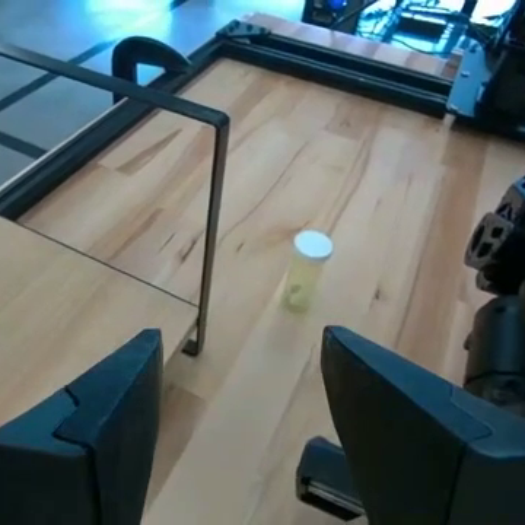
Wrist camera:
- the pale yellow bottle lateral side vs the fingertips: Right.
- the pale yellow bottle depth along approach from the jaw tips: 20.5 cm.
